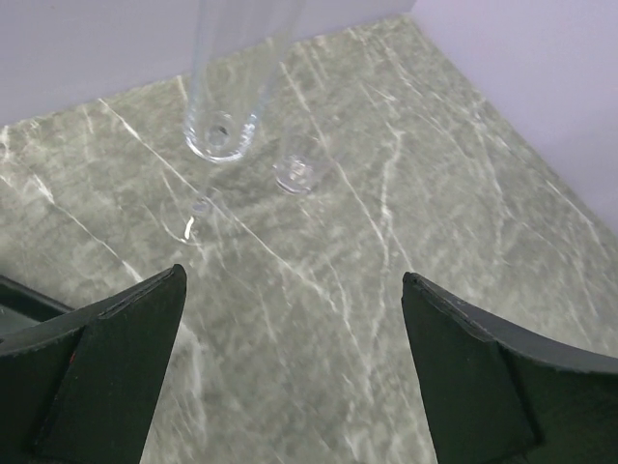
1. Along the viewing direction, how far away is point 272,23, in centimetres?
~47.4 cm.
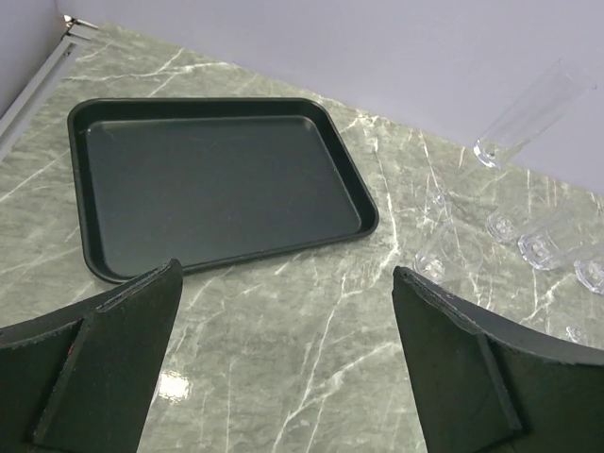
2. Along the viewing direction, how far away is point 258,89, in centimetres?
~57.0 cm.
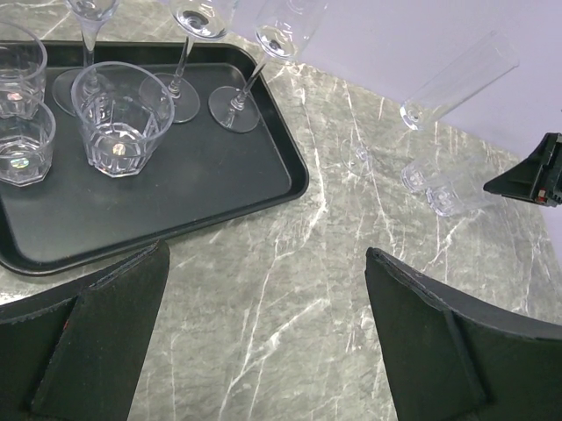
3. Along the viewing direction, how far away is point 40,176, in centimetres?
~32.6 cm.
